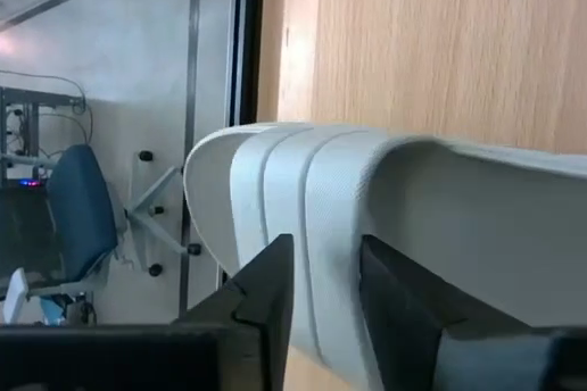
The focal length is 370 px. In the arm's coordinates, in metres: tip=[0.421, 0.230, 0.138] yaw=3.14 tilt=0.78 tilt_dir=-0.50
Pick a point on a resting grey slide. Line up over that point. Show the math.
Resting grey slide: pixel (529, 224)
Going straight down, the gripper lands at: (333, 253)
Offset right in the image ≈ 0.037 m
Offset up in the image ≈ 0.004 m
Image right, in the arm's axes = (cos(yaw), sin(yaw)) = (cos(3.14), sin(3.14)) = (-1.000, 0.002)
Image up, in the arm's axes = (-sin(yaw), cos(yaw)) = (-0.002, -1.000)
Move = offset right × image right + offset up × image up = 0.037 × (-1.000, 0.002) + 0.004 × (-0.002, -1.000) = (-0.037, -0.004) m
Goal = tip + move = (0.421, 0.230) + (-0.037, -0.004) = (0.384, 0.226) m
Length of the move = √((-0.037)² + (-0.004)²) = 0.037 m
Lined up before the move (within 0.02 m)? 0.037 ≥ 0.02, so no
